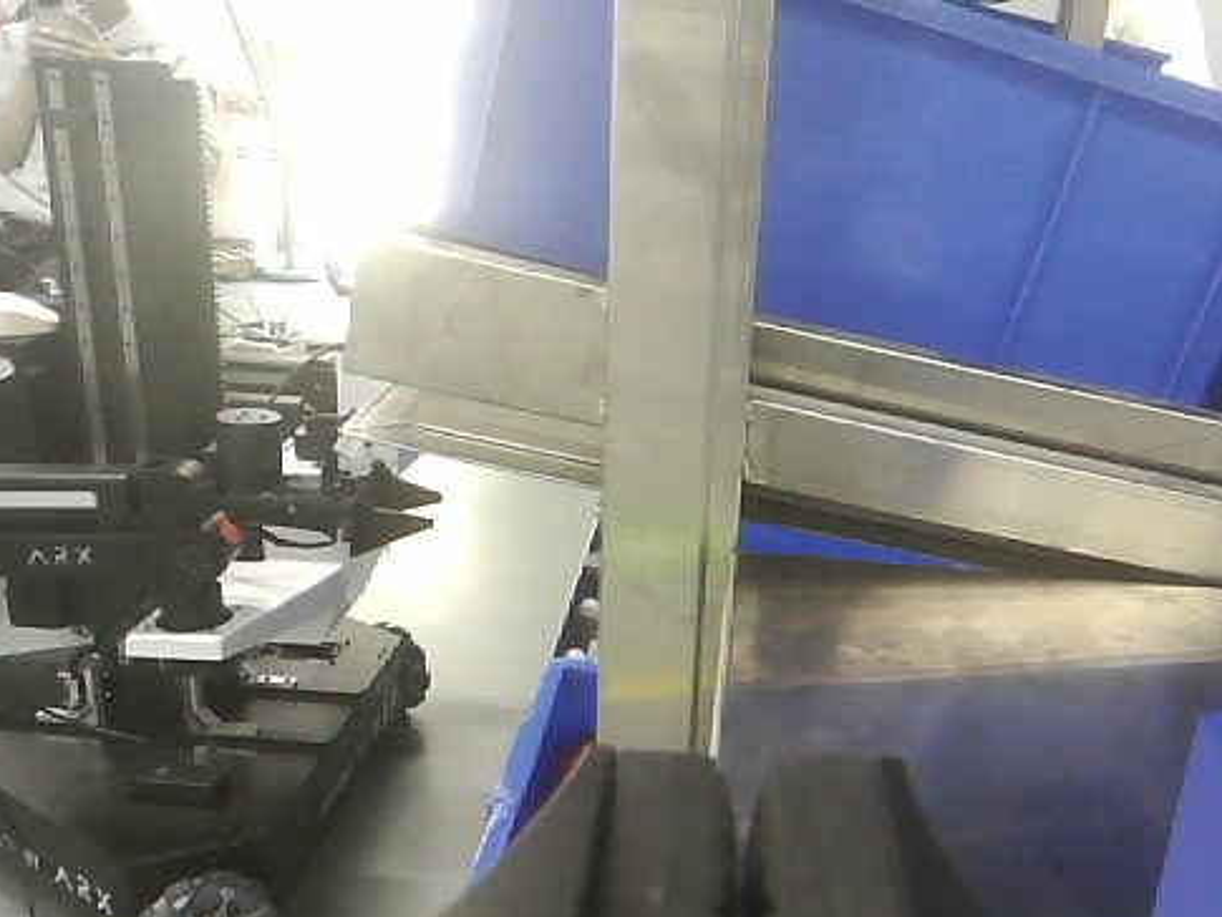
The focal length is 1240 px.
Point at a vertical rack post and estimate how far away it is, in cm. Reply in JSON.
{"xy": [676, 379], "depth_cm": 54.4}
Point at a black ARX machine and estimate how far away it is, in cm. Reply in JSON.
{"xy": [187, 656], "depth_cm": 124.2}
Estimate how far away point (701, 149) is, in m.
0.510
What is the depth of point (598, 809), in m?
0.101
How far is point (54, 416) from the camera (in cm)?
148.2
